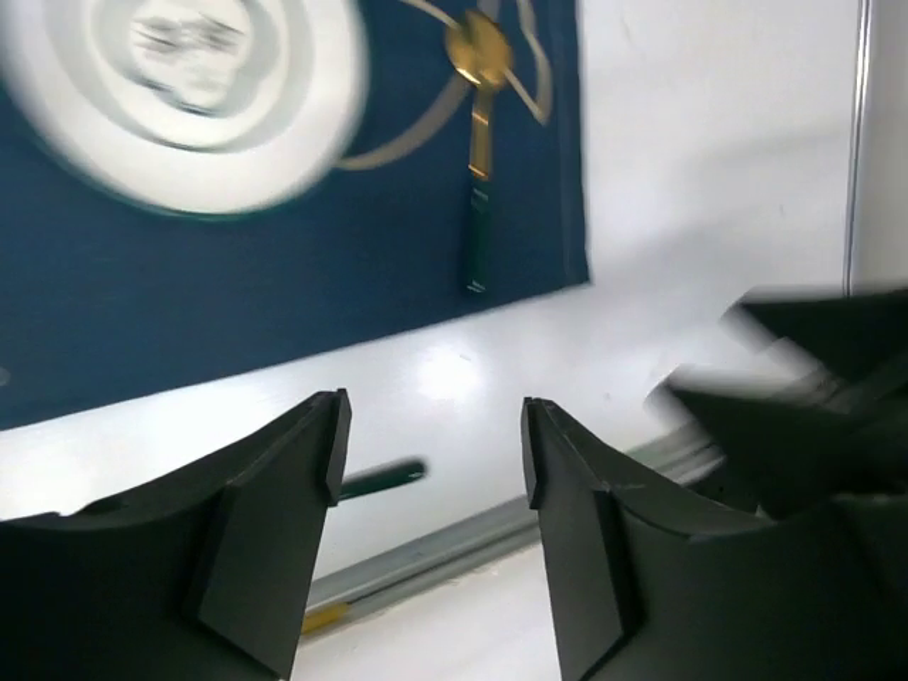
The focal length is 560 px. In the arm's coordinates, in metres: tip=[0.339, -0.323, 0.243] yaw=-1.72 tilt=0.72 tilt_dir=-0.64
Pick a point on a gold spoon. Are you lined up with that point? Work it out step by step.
Gold spoon: pixel (480, 56)
Spot straight below the gripper: (308, 284)
Gap right in the picture ≈ 0.115 m
Gap up in the picture ≈ 0.143 m
Picture right, in the arm's axes = (cos(yaw), sin(yaw)) = (cos(-1.72), sin(-1.72)) = (-0.149, -0.989)
Picture up, in the arm's axes = (-sin(yaw), cos(yaw)) = (0.989, -0.149)
Move = gap right × picture right + gap up × picture up = 0.115 × (-0.149, -0.989) + 0.143 × (0.989, -0.149) = (0.124, -0.135) m
New position = tip + move = (0.339, -0.323) + (0.124, -0.135) = (0.463, -0.458) m
Distance to move = √(0.124² + (-0.135)²) = 0.183 m
Lined up (within 0.02 m)? 0.183 ≥ 0.02, so no
